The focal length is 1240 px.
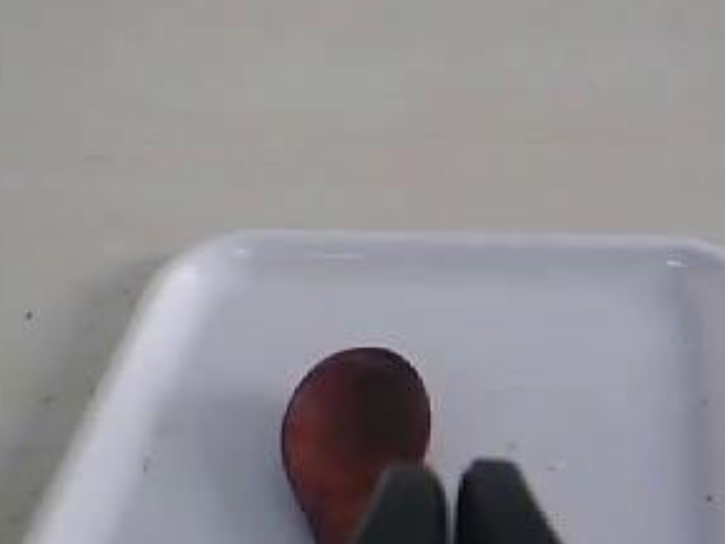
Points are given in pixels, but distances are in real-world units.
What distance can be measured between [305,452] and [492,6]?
291mm

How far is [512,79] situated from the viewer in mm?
513

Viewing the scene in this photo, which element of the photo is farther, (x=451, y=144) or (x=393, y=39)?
(x=393, y=39)

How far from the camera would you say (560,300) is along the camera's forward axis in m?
0.400

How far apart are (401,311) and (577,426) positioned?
0.254 ft

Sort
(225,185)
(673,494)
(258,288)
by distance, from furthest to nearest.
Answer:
(225,185), (258,288), (673,494)

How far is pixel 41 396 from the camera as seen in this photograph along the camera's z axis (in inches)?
15.62

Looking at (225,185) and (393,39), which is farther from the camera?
(393,39)

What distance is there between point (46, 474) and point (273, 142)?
17.6cm

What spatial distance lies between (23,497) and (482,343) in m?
0.141

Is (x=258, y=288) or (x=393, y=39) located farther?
(x=393, y=39)

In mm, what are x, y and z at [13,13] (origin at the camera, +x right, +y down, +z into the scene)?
(-169, -126, 617)

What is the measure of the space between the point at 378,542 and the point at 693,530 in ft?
0.796

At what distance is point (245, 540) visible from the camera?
34.0 cm

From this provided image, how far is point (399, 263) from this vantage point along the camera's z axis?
0.423 meters

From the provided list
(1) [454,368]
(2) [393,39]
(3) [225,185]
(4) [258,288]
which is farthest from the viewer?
(2) [393,39]

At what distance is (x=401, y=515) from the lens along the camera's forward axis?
0.103m

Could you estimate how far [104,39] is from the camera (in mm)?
584

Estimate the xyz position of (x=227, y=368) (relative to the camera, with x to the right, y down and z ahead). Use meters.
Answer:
(-0.042, 0.030, 0.394)

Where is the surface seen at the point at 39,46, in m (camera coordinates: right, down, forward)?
(-0.148, -0.104, 0.585)

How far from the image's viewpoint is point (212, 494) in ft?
1.164

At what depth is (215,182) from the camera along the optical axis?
479 millimetres

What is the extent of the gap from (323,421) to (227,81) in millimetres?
230
